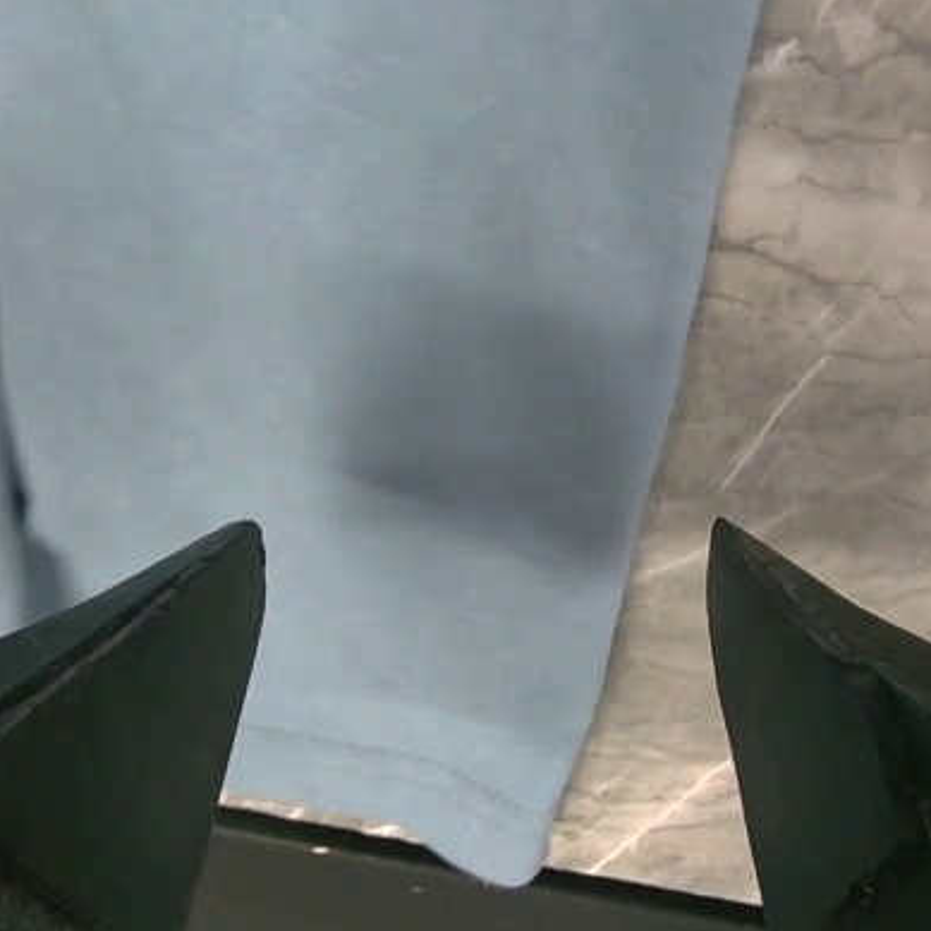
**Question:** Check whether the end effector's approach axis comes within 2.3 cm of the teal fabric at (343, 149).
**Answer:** no

